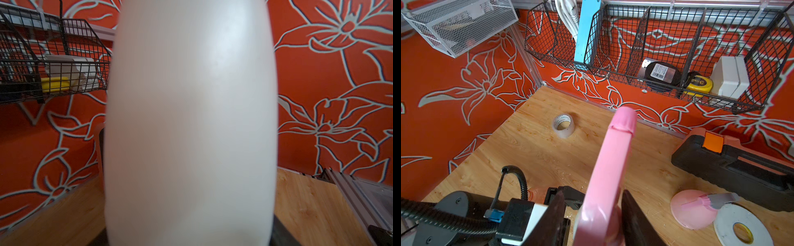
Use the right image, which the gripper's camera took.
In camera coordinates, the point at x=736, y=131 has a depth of 44.5cm.
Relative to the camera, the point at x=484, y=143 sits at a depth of 63.9cm.
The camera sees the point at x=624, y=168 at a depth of 7.0cm.
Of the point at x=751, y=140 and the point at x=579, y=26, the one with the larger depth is the point at x=751, y=140.
